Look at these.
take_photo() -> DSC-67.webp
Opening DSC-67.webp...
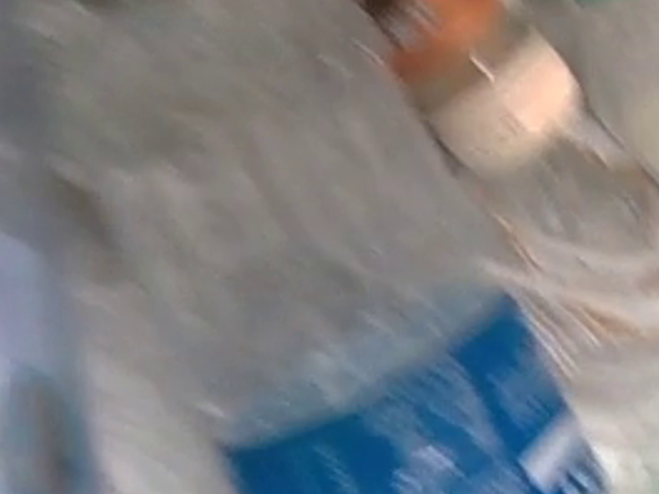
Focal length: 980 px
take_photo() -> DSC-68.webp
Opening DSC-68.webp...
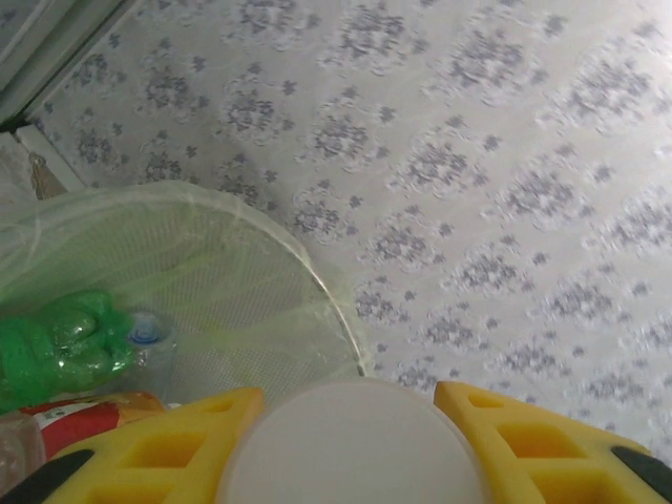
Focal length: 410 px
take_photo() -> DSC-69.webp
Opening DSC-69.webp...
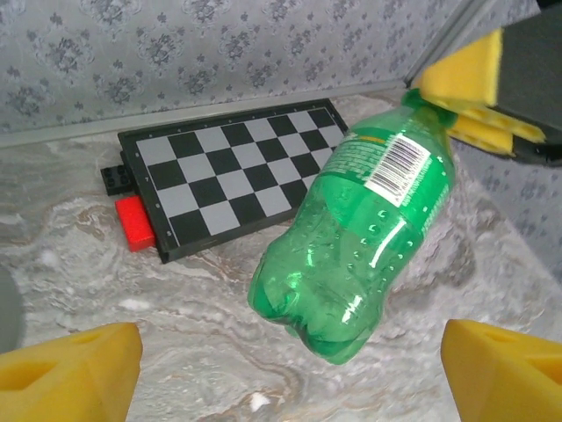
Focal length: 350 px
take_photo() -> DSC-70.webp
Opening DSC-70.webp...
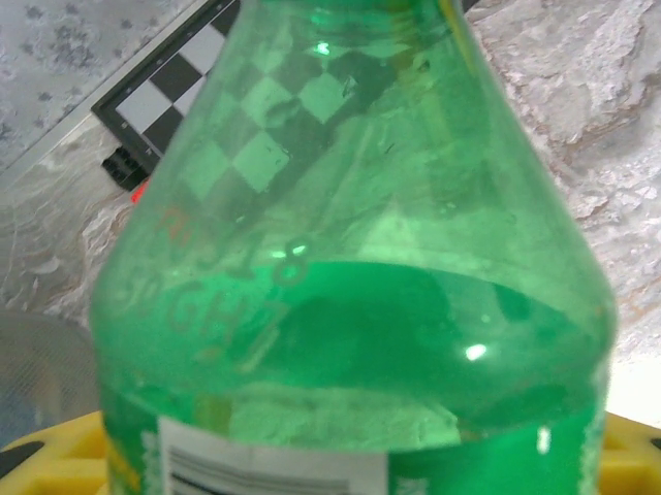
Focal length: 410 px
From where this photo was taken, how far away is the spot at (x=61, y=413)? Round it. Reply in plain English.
From the lens, the spot at (x=61, y=413) is about 0.28 m away.

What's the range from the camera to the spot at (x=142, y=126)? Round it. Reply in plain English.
Measured from the camera, the spot at (x=142, y=126) is 0.37 m away.

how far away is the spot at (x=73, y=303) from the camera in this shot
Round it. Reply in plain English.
The spot at (x=73, y=303) sits 0.39 m from the camera.

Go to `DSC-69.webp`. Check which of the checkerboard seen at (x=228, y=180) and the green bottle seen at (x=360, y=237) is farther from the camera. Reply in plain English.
Looking at the checkerboard seen at (x=228, y=180) and the green bottle seen at (x=360, y=237), the one further back is the checkerboard.

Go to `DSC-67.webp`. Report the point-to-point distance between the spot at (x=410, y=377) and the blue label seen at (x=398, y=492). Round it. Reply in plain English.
distance from the spot at (x=410, y=377) to the blue label seen at (x=398, y=492) is roughly 0.02 m

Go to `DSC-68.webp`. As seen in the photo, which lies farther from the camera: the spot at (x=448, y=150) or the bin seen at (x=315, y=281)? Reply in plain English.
In terms of distance to the camera, between the spot at (x=448, y=150) and the bin seen at (x=315, y=281) the larger belongs to the spot at (x=448, y=150).

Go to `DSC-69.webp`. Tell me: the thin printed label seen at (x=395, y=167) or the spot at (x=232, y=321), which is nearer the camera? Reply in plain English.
Checking the thin printed label seen at (x=395, y=167) against the spot at (x=232, y=321), the one with less depth is the thin printed label seen at (x=395, y=167).

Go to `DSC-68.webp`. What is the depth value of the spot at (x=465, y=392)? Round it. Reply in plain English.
The spot at (x=465, y=392) appears at a camera distance of 0.08 m.

